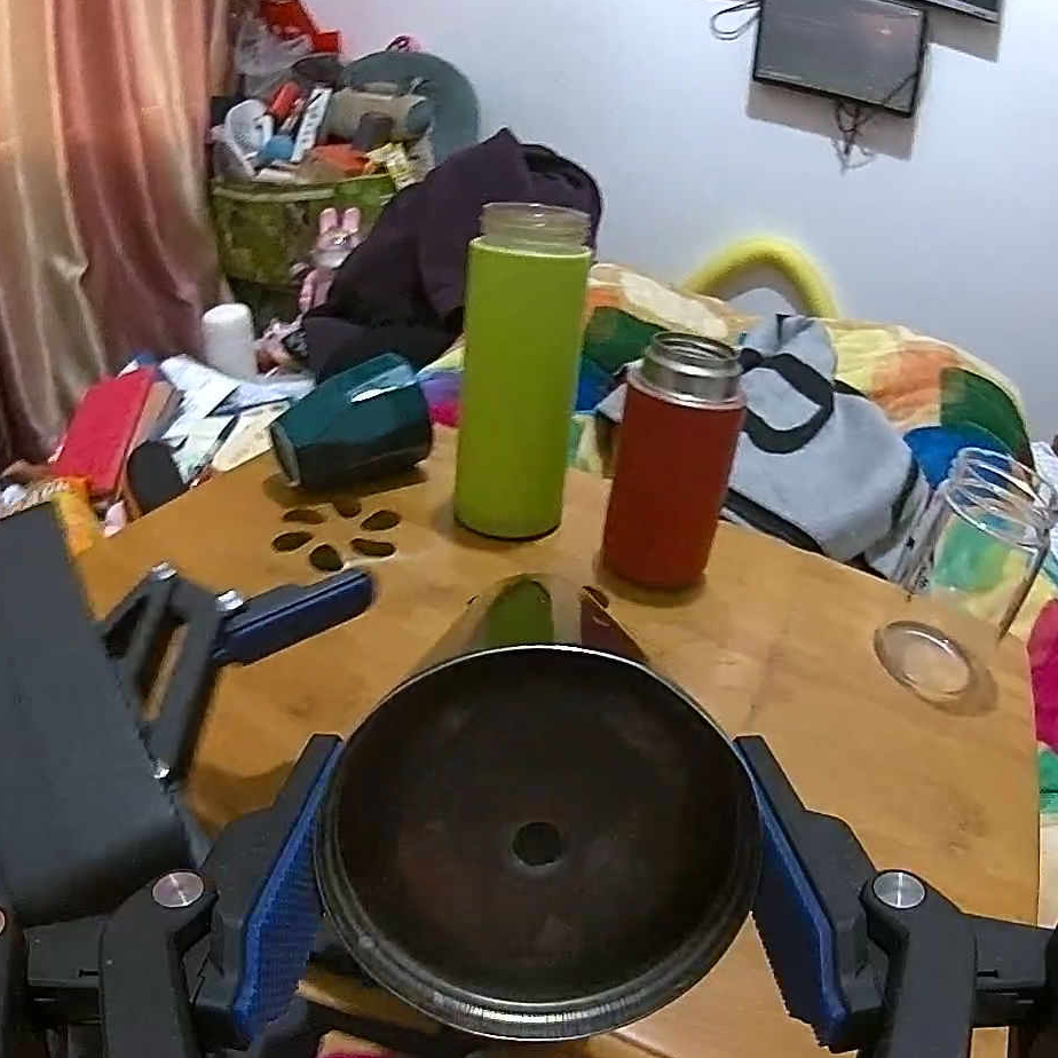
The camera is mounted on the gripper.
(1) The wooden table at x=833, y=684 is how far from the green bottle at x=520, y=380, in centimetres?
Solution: approximately 22.1 cm
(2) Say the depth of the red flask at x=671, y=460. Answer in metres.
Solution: approximately 0.335 m
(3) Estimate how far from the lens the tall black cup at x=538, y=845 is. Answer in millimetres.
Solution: approximately 113 mm
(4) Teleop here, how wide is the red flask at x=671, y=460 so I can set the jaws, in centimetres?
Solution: approximately 6.1 cm
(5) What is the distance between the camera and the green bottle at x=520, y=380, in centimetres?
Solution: approximately 35.5 cm
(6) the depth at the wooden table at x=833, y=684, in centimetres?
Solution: approximately 32.9 cm
